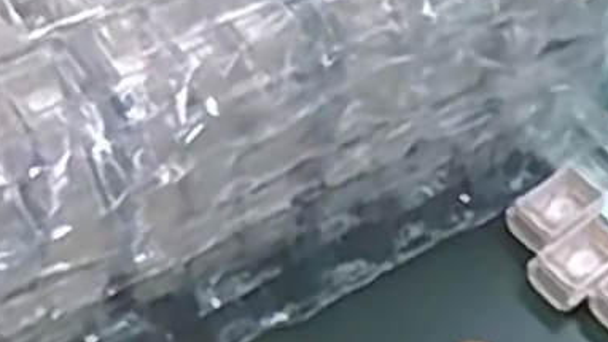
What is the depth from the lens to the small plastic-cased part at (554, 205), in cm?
46.0
